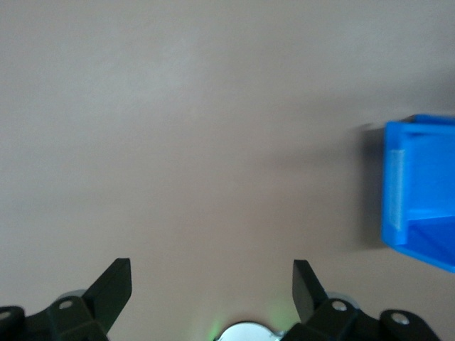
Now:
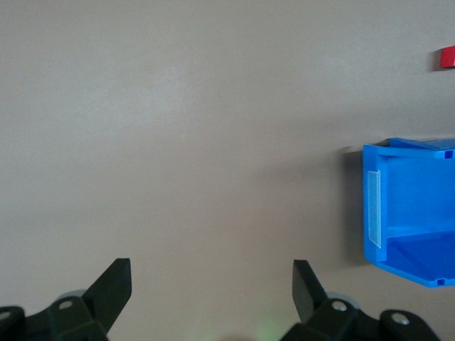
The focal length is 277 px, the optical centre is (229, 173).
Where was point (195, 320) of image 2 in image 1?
[206, 300]
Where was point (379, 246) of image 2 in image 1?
[398, 229]
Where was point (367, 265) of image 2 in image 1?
[384, 248]
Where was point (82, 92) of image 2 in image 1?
[88, 66]
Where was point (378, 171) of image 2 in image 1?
[402, 150]
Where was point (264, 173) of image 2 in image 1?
[279, 152]
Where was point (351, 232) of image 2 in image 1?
[369, 214]
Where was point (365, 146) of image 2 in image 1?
[388, 123]
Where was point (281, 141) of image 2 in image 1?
[297, 118]
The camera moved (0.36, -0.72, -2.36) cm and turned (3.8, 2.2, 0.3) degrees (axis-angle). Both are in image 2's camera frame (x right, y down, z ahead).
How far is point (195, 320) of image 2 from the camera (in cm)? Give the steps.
Match in image 1: (206, 300)
Lens distortion: small
With the camera's turn undone = (206, 300) rotated by (-3.8, -2.2, -0.3) degrees = (195, 324)
Disparity in y = 324 - 320 = 4 px, too small to triangulate
Depth by eye ≈ 66.0 cm
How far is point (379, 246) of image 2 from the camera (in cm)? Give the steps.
Match in image 1: (398, 229)
Lens distortion: small
With the camera's turn undone = (398, 229) rotated by (-3.8, -2.2, -0.3) degrees = (387, 246)
Disparity in x = 387 - 379 = 8 px, too small to triangulate
Depth by eye ≈ 54.5 cm
